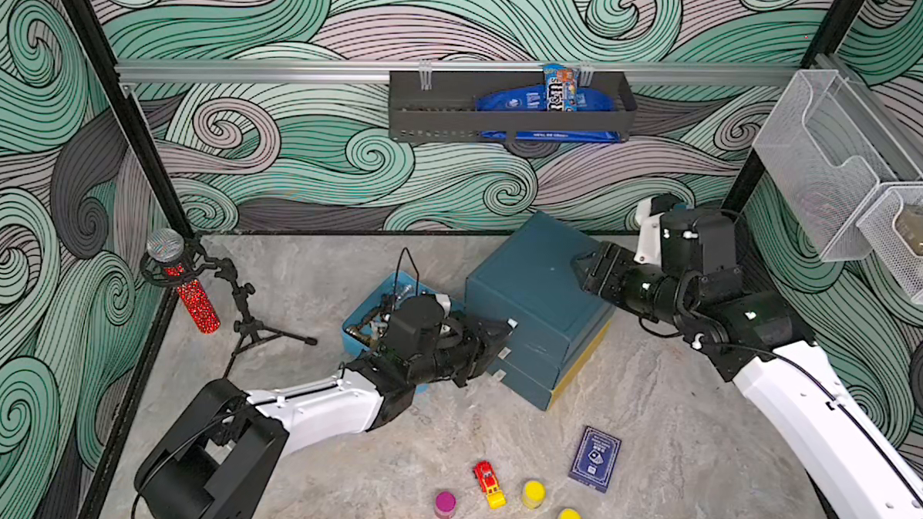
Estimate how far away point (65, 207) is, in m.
0.88
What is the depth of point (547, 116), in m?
0.90
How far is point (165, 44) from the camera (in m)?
0.95
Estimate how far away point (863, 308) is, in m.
0.87
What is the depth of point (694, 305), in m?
0.55
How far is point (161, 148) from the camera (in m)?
1.11
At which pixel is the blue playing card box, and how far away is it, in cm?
(595, 456), 89.1 cm
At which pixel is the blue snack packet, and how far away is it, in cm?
(520, 96), 94.1 cm
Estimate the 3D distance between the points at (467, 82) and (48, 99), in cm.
65.1
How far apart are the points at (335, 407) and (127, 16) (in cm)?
75.3
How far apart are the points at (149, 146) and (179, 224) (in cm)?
19.9
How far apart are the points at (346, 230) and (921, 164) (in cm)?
98.9
